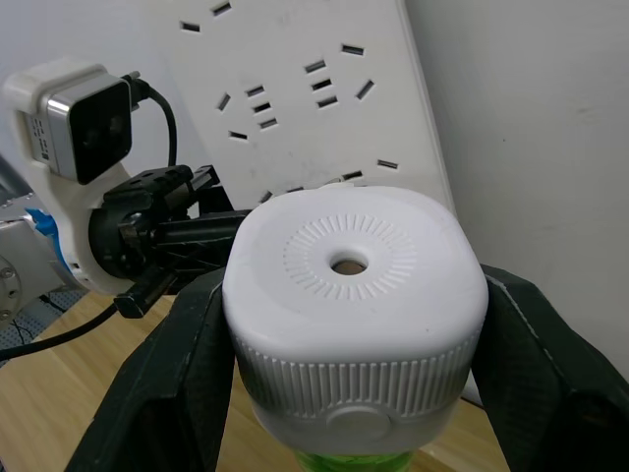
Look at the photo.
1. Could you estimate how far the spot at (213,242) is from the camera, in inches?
~6.2 inches.
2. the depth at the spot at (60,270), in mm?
~201 millimetres.
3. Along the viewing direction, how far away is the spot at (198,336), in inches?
~2.6 inches.
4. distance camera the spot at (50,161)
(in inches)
~6.0 inches.
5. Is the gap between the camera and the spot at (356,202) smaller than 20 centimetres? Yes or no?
Yes.
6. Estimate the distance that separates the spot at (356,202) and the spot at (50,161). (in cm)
~12.9 centimetres.
